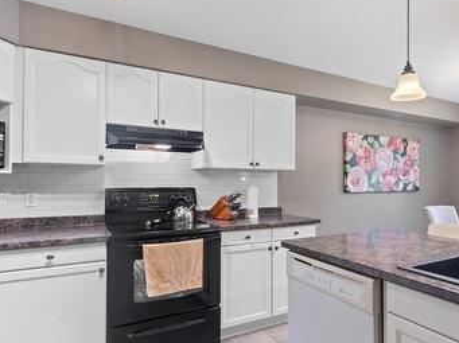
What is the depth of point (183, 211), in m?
2.828
